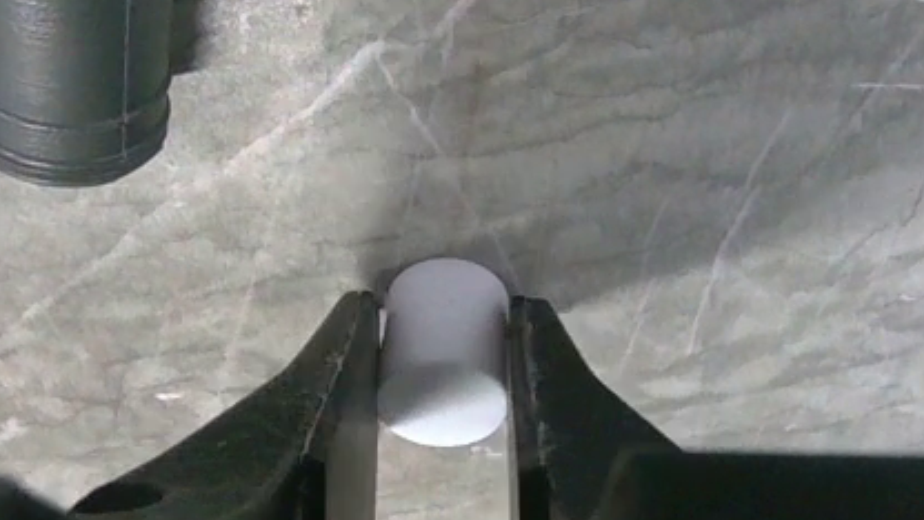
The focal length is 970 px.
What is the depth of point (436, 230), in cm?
14.5
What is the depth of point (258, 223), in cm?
14.5
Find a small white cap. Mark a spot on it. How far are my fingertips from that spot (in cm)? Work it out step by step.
Where the fingertips would meet: pixel (455, 315), depth ≈ 14.9 cm
Small white cap: pixel (445, 298), depth ≈ 14.2 cm
Ahead = object depth - fingertip depth = 14.2 - 14.9 = -0.7 cm
Right of the fingertips ≈ -0.1 cm
Down from the fingertips ≈ -0.3 cm
Total distance = sqrt(ahead^2 + right^2 + down^2) = sqrt((-0.7)^2 + (-0.1)^2 + (-0.3)^2) = 0.8 cm
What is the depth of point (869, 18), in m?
0.12
